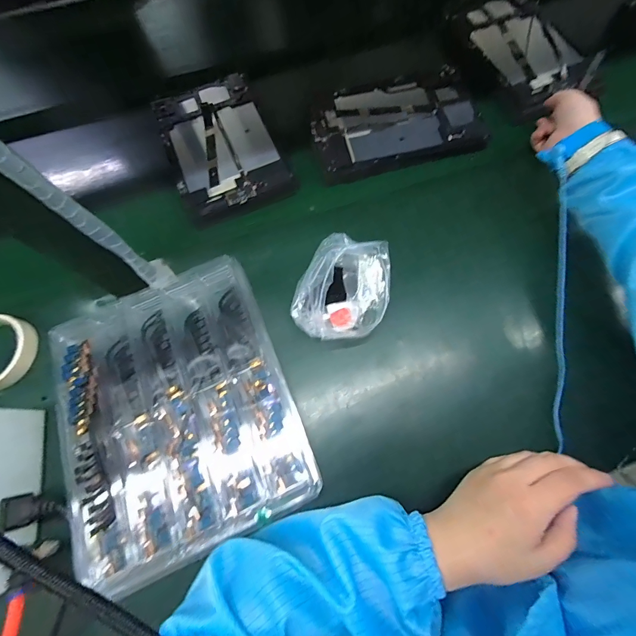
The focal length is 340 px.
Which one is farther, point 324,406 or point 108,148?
point 108,148

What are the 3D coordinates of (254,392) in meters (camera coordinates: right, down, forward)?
(-0.064, 0.077, 0.364)

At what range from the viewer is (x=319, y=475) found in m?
0.346

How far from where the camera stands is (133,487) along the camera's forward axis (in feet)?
1.132

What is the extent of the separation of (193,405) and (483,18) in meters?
0.731

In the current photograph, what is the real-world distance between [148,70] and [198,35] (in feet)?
0.502

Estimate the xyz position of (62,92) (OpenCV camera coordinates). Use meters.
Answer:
(-0.609, -0.543, 0.810)

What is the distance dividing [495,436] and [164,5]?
106.4 cm

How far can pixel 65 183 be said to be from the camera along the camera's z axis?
50.5 centimetres

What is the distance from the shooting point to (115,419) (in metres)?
0.365

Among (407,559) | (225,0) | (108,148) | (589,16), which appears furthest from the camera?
(108,148)

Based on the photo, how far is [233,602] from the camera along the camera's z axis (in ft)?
0.843

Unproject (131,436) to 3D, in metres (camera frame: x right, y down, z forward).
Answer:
(-0.187, 0.119, 0.363)

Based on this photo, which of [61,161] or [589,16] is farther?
[61,161]

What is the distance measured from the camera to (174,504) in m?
0.337

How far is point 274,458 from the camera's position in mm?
346

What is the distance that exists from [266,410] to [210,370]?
7.6 centimetres

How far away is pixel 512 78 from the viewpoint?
467 millimetres

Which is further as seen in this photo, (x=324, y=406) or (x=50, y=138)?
(x=50, y=138)

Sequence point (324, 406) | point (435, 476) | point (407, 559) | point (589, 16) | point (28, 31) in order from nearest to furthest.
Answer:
point (407, 559) → point (435, 476) → point (324, 406) → point (589, 16) → point (28, 31)

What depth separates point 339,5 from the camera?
2.755 ft

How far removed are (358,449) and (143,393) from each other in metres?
0.231

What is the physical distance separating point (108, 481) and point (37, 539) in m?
0.099
